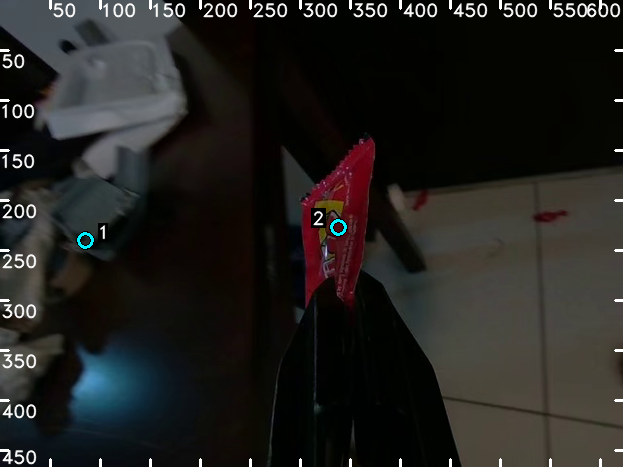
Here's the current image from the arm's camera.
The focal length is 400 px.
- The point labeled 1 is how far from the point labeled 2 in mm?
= 222
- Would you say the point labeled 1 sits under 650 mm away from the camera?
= yes
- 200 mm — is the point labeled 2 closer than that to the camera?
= yes
